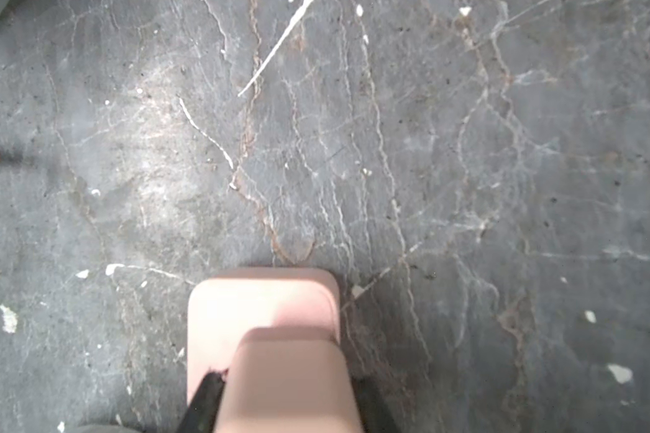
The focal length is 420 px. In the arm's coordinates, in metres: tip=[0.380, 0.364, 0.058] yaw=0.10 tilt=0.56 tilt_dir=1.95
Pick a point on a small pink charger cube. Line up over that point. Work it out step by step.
Small pink charger cube: pixel (284, 416)
Spot straight below the gripper: (298, 394)
Gap right in the picture ≈ 0.003 m
Gap up in the picture ≈ 0.010 m, ignoring height (the point only appears below the landing spot because of the viewpoint)
Picture right, in the arm's axes = (cos(yaw), sin(yaw)) = (cos(0.10), sin(0.10)) = (0.995, 0.100)
Picture up, in the arm's axes = (-sin(yaw), cos(yaw)) = (-0.100, 0.995)
Move = gap right * picture right + gap up * picture up = 0.003 * (0.995, 0.100) + 0.010 * (-0.100, 0.995) = (0.002, 0.010) m
Target = tip + move = (0.380, 0.364) + (0.002, 0.010) = (0.382, 0.374) m
Length of the move = sqrt(0.002^2 + 0.010^2) = 0.010 m
Lined up already (within 0.02 m)? 0.010 < 0.02, so yes
